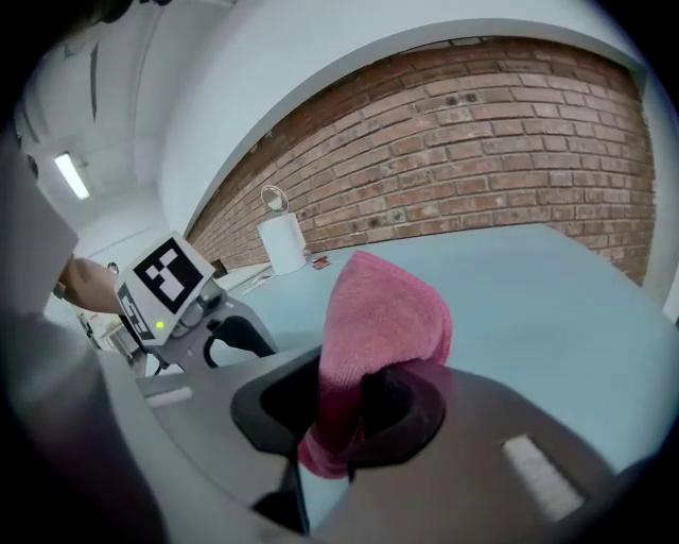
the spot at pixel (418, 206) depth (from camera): 50 centimeters
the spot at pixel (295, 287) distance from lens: 44 centimeters
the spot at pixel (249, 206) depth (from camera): 90 centimeters
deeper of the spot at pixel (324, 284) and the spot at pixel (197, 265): the spot at pixel (324, 284)
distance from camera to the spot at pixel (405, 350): 7 centimeters
